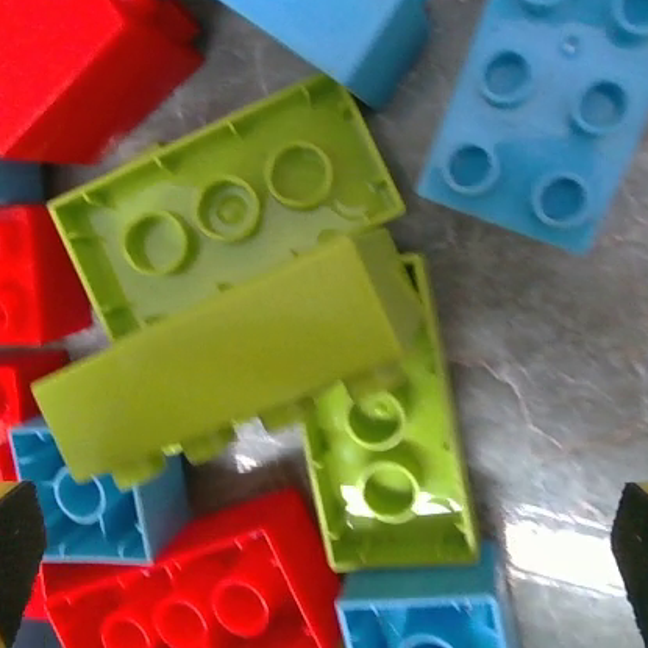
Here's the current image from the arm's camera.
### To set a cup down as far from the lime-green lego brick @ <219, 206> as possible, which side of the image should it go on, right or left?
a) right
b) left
a

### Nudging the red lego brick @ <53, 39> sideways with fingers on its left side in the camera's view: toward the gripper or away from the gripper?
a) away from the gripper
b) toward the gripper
b

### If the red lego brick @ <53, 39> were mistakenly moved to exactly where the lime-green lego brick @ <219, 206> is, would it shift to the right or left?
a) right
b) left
a

